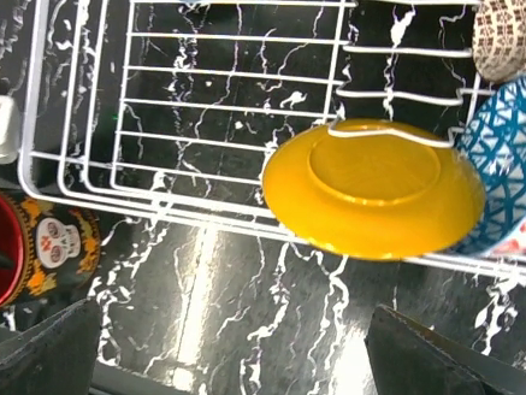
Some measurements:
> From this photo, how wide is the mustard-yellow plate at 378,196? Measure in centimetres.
About 14.2 centimetres.
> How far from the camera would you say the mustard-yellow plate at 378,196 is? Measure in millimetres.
About 294 millimetres.
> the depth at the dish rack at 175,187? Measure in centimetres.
About 44.9 centimetres.
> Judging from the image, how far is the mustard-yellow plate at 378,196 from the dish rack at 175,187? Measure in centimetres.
About 21.5 centimetres.
